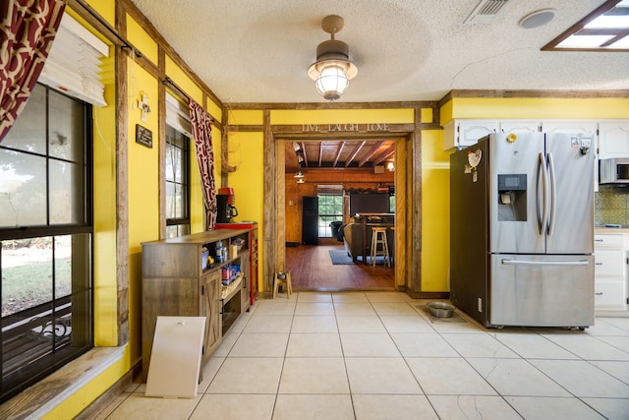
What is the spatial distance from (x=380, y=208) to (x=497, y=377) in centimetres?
791

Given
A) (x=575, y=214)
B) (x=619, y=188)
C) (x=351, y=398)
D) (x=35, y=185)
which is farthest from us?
(x=619, y=188)

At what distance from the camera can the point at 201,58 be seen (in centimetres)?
270

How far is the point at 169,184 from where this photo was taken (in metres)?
2.76

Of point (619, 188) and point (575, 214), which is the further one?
point (619, 188)

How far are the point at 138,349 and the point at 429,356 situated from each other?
227 centimetres

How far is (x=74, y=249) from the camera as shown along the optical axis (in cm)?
173

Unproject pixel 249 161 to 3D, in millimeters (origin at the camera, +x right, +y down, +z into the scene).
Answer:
(-911, -672, 3881)

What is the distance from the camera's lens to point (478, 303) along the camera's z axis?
294cm

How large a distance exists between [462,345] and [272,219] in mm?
2594

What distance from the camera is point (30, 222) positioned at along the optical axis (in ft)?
4.77

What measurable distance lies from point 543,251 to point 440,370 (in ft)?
5.41

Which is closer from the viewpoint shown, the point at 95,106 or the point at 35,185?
the point at 35,185

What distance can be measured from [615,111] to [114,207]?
17.7ft

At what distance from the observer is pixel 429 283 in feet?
12.4

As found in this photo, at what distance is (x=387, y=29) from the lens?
2.23 metres

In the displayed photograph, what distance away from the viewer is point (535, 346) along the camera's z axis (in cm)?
247

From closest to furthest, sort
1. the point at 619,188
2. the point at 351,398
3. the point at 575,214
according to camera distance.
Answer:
the point at 351,398 < the point at 575,214 < the point at 619,188

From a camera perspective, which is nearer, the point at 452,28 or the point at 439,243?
the point at 452,28

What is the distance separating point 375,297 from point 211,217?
239 centimetres

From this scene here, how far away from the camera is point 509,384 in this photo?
6.33 ft

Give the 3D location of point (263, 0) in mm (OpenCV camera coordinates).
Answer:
(-351, -1450, 1928)

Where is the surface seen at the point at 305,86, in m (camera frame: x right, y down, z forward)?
(-0.11, -1.47, 3.31)
